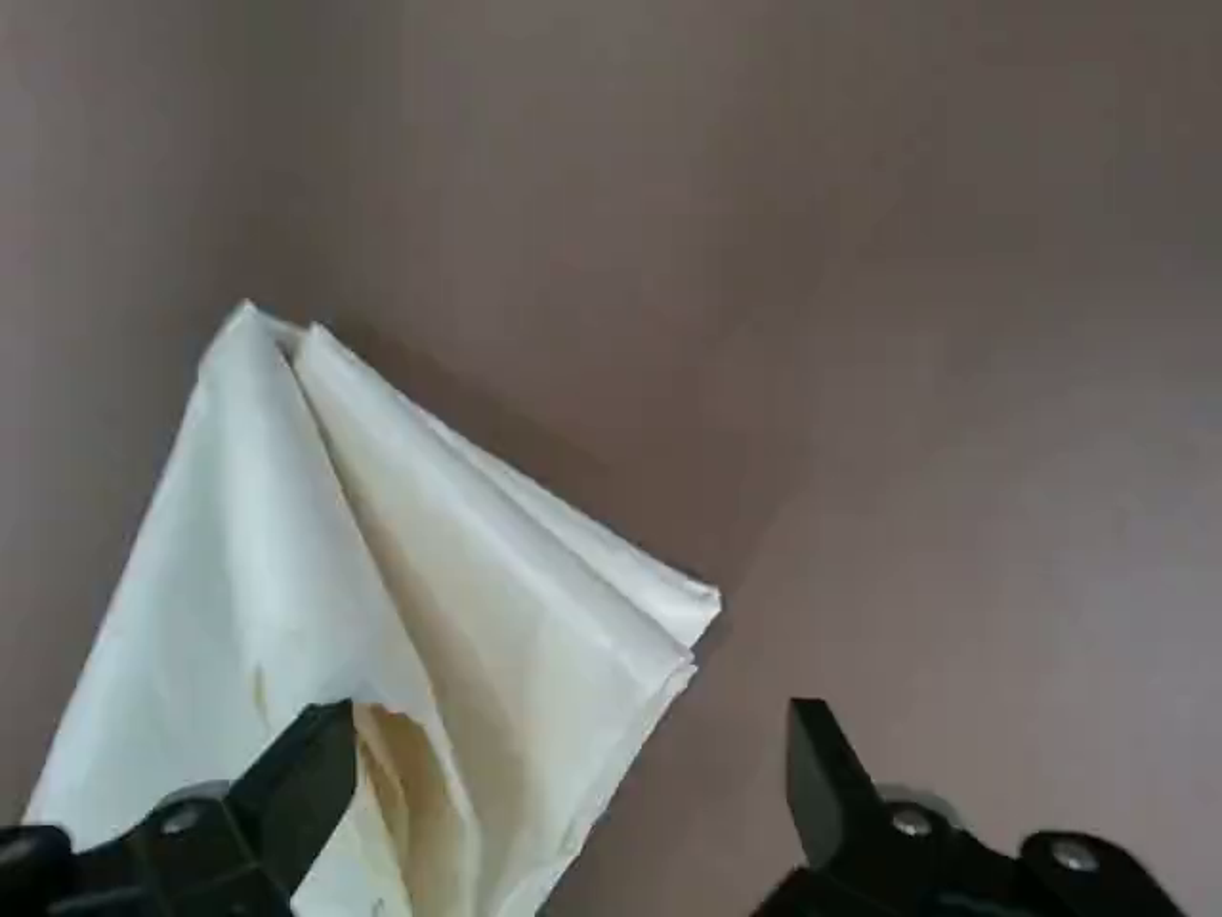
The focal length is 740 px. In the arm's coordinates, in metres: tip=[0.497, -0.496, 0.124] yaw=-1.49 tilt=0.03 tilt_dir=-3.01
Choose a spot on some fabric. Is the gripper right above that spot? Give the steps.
Fabric: pixel (333, 549)
Spot straight below the gripper: (588, 614)
Gap right in the image ≈ -0.065 m
Gap up in the image ≈ 0.023 m
Image right, in the arm's axes = (cos(yaw), sin(yaw)) = (cos(-1.49), sin(-1.49)) = (0.081, -0.997)
Image up, in the arm's axes = (-sin(yaw), cos(yaw)) = (0.997, 0.081)
Move = gap right · image right + gap up · image up = -0.065 · (0.081, -0.997) + 0.023 · (0.997, 0.081) = (0.018, 0.067) m
New position = tip + move = (0.497, -0.496) + (0.018, 0.067) = (0.515, -0.429) m
Length of the move = √(0.018² + 0.067²) = 0.069 m
Lined up (within 0.02 m)? 0.069 ≥ 0.02, so no
